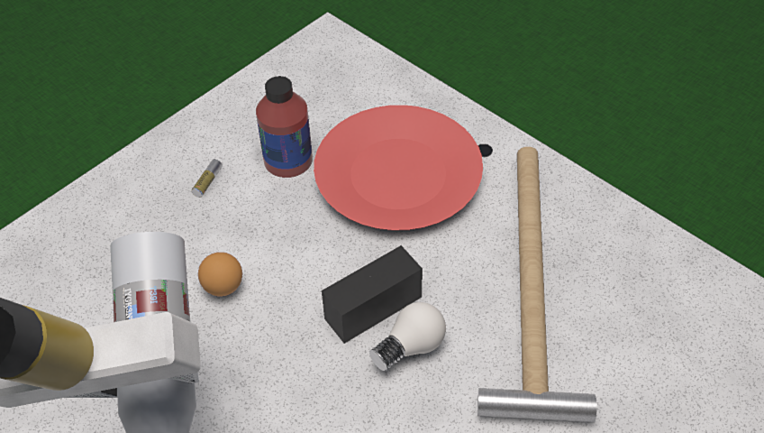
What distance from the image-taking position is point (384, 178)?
44.37 inches

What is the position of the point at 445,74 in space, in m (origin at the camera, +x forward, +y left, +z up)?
(2.198, -0.143, 0.320)

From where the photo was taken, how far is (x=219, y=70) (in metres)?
2.218

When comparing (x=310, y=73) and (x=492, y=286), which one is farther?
(x=310, y=73)

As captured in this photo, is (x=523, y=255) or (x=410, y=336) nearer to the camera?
(x=410, y=336)

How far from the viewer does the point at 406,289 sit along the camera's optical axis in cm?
99.3

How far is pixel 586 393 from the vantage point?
92.6 cm

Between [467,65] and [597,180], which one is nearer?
[597,180]

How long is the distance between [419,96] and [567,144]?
901mm

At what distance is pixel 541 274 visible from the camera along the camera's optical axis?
1.015 m

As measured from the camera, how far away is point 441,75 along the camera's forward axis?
2196 mm

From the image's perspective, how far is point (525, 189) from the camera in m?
1.085

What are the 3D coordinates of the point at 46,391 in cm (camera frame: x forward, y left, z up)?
(66.3, 22.8, -11.9)

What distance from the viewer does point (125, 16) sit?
234.7 cm

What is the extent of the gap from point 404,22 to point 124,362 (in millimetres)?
1784

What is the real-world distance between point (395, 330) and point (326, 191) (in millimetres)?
213

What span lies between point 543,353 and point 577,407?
6.6cm
